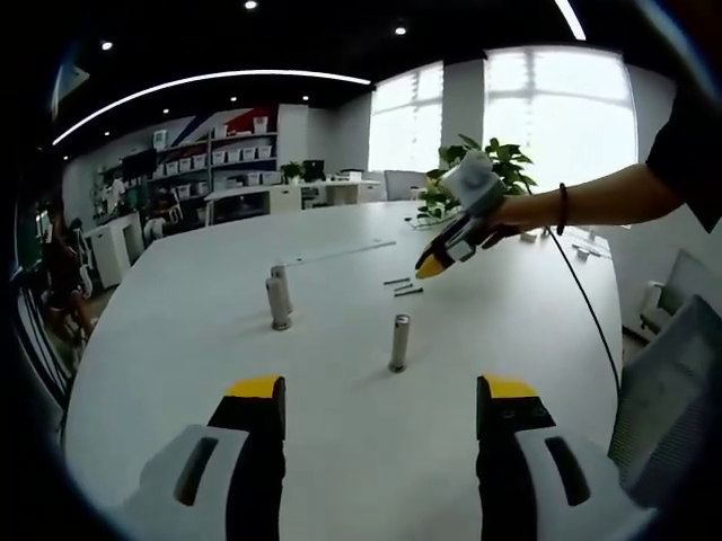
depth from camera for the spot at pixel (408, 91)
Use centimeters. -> ~302.3 cm
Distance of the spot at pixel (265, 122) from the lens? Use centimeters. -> ~414.5 cm
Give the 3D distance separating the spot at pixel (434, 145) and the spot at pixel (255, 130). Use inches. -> ~155.1 in
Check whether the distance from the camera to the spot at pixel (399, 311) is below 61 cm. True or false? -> true
